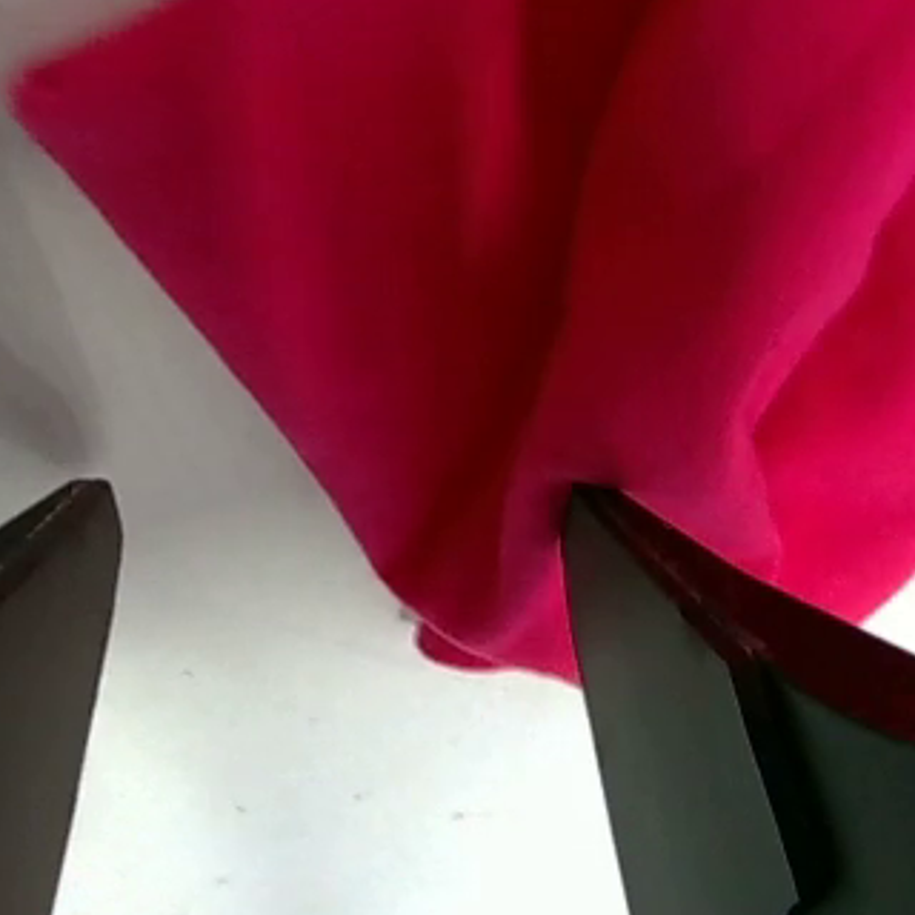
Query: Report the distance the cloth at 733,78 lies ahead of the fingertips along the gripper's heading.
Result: Around 0.017 meters.
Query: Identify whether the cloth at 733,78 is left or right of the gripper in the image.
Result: Right.
